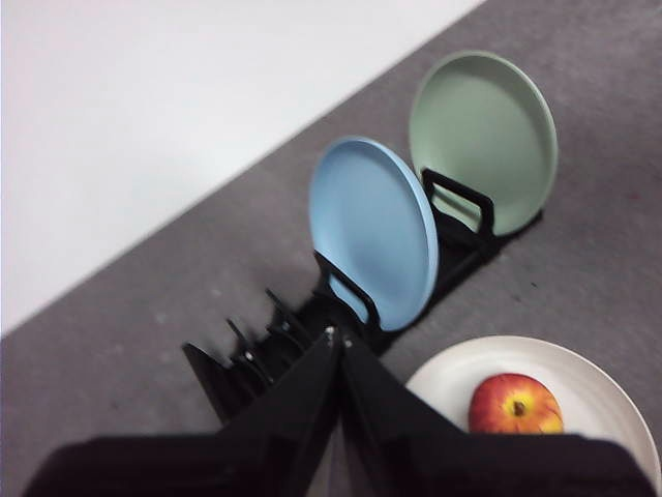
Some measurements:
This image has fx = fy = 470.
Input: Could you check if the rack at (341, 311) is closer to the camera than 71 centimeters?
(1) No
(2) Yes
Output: 2
